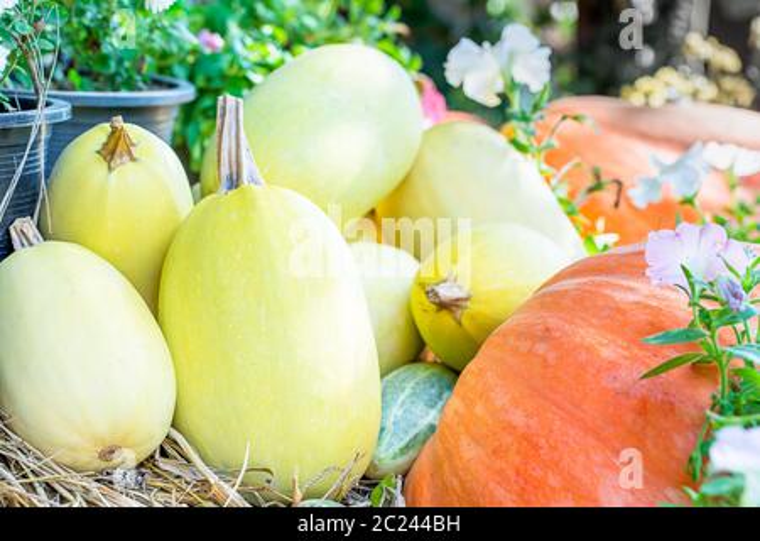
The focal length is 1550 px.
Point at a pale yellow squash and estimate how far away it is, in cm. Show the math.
Pixel: (271, 332)
Edges: (223, 98), (308, 494)
Size in the image = √((308 − 223)² + (494 − 98)²) = 405 px
Real size ≈ 28.2 cm
Distance from the camera = focal length × real size ÷ size in the image = 1550 × 28.2 ÷ 405 = 107.9 cm
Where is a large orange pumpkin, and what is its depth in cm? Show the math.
Pixel: (573, 401)
Edges: (411, 502), (688, 316)
Size in the image = √((688 − 411)² + (502 − 316)²) = 334 px
Real size ≈ 21.9 cm
Distance from the camera = focal length × real size ÷ size in the image = 1550 × 21.9 ÷ 334 = 101.6 cm
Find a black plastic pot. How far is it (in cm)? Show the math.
Pixel: (124, 105)
Edges: (56, 127), (195, 95)
Size in the image = √((195 − 56)² + (127 − 95)²) = 143 px
Real size ≈ 12.2 cm
Distance from the camera = focal length × real size ÷ size in the image = 1550 × 12.2 ÷ 143 = 132.2 cm
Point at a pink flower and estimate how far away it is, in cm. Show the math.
Pixel: (693, 254)
Edges: (646, 257), (747, 252)
Size in the image = √((747 − 646)² + (257 − 252)²) = 101 px
Real size ≈ 6.4 cm
Distance from the camera = focal length × real size ÷ size in the image = 1550 × 6.4 ÷ 101 = 98.2 cm
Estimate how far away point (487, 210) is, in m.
1.383
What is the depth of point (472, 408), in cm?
105.8
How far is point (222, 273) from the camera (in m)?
1.082
